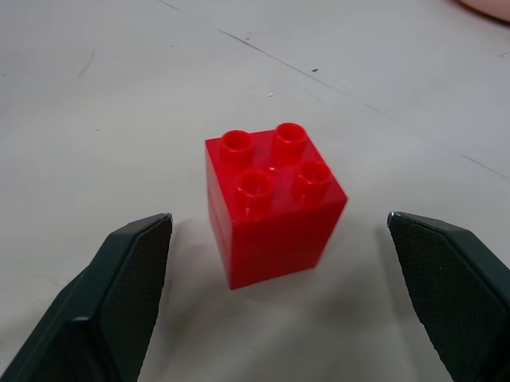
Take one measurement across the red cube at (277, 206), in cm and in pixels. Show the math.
Physical size ≈ 4.5 cm
Opposite edges: (257, 132), (296, 272)
Size in pixels = √((296 - 257)² + (272 - 132)²) = 145 px
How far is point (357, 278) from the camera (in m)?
0.10
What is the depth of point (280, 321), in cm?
9.1
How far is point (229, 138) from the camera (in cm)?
8.6
